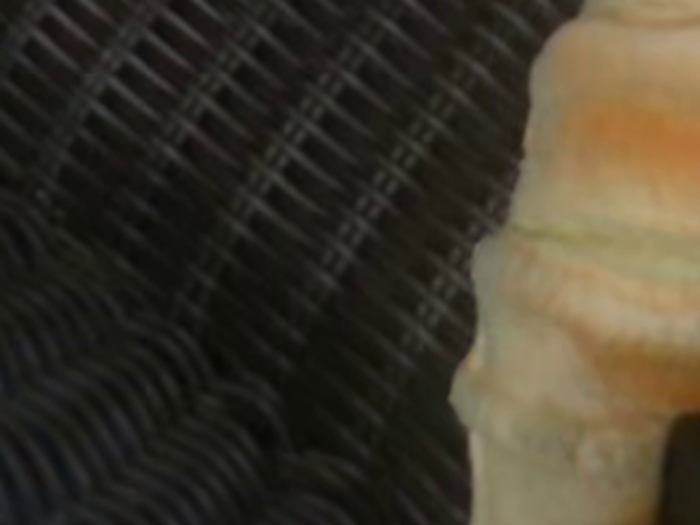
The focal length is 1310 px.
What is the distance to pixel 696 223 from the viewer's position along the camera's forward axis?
10.1cm

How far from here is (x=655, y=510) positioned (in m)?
0.10

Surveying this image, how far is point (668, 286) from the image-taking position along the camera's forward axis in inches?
3.97

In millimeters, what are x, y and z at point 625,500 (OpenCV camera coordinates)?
(21, 18, 104)

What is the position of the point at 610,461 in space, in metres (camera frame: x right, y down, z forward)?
(0.020, 0.015, 0.103)

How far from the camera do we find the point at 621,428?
0.10 m

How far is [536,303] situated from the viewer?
10.5 centimetres

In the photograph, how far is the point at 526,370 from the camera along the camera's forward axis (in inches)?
4.15

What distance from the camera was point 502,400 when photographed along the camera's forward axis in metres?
0.11

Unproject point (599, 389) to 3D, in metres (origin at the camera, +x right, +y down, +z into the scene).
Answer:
(0.019, 0.010, 0.102)

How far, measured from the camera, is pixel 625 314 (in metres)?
0.10

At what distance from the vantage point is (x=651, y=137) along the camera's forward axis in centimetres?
10.2
